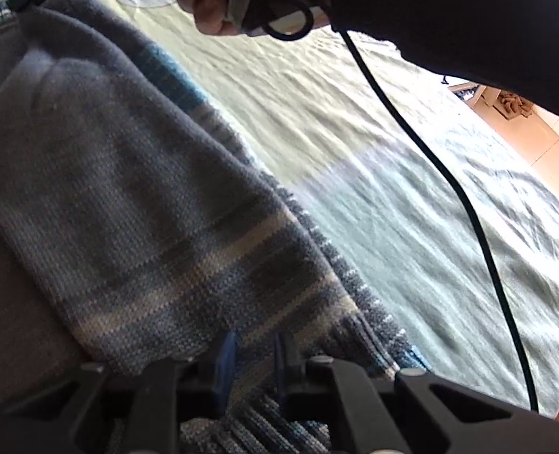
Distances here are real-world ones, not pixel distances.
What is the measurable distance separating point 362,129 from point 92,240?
0.674 feet

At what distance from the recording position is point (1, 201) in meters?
0.16

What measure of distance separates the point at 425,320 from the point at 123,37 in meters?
0.27

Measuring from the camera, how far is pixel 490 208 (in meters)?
0.28

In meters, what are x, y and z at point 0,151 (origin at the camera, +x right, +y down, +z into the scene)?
(-0.138, -0.039, 0.170)

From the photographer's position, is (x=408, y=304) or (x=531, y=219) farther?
(x=531, y=219)

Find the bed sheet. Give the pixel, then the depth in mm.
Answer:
(395, 181), 271 mm

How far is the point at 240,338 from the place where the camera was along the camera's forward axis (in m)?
0.17

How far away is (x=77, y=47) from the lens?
0.789 ft

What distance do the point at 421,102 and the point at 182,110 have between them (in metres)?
0.22

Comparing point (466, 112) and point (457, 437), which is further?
point (466, 112)

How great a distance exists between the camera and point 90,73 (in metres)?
0.22

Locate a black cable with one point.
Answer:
[467, 204]

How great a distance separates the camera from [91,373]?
84 millimetres

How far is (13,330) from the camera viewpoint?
140 millimetres

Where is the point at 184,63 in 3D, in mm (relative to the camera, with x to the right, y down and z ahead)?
(-73, -127, 299)

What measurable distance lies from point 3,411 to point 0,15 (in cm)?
36.4

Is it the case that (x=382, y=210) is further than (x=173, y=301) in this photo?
Yes

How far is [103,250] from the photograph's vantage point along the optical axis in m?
0.17

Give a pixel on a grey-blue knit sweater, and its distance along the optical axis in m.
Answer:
[122, 181], 0.190 m
